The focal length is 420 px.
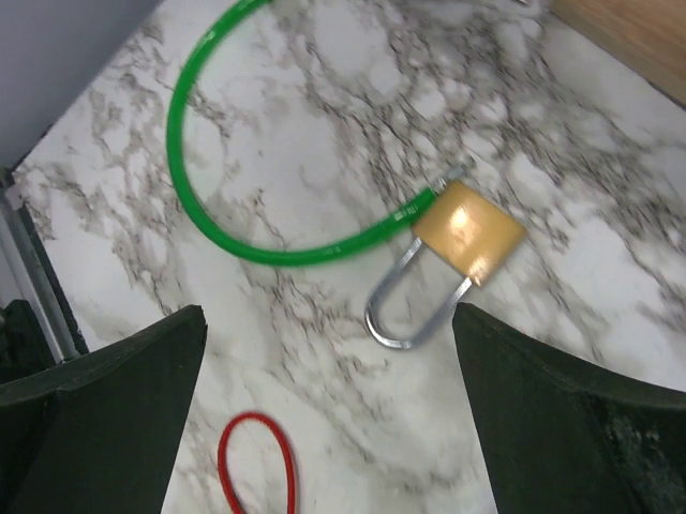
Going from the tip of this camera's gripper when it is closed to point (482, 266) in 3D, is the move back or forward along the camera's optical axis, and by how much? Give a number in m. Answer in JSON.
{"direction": "forward", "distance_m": 0.107}

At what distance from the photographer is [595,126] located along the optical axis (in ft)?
0.85

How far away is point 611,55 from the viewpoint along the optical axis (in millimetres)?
262

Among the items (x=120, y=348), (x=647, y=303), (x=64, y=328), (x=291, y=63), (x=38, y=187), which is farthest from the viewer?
(x=38, y=187)

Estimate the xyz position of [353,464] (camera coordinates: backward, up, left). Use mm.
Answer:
(-279, -137, -5)

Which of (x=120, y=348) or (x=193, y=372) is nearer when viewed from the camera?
(x=120, y=348)

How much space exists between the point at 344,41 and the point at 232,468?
0.34 m

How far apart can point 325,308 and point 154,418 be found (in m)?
0.20

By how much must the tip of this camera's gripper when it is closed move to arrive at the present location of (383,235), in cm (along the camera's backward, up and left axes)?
(-13.9, 3.6, -3.2)

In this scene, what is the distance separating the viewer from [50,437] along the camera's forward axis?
0.232 ft

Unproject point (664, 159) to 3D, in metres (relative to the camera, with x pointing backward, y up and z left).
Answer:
(-0.244, 0.059, -0.186)

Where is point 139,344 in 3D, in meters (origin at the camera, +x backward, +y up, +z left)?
(-0.105, -0.021, 0.052)

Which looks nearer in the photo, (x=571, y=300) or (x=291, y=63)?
(x=571, y=300)

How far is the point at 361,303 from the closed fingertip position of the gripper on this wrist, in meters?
0.15

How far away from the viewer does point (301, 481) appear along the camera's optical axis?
0.951 feet

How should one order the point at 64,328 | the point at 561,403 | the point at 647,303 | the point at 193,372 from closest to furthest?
1. the point at 561,403
2. the point at 193,372
3. the point at 647,303
4. the point at 64,328

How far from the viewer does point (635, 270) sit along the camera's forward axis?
0.24 meters

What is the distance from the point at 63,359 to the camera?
1.290ft

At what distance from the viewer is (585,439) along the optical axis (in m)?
0.07

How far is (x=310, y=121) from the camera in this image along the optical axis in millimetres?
335

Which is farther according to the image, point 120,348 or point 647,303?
point 647,303

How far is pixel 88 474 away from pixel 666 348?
0.27 m

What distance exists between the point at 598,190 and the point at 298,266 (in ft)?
0.66

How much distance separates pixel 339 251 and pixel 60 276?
0.30m

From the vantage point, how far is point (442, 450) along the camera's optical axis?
0.857ft

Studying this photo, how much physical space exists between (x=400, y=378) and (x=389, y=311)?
0.04m

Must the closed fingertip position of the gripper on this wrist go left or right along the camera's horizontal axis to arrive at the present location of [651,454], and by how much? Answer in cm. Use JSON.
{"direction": "right", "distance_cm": 4.6}
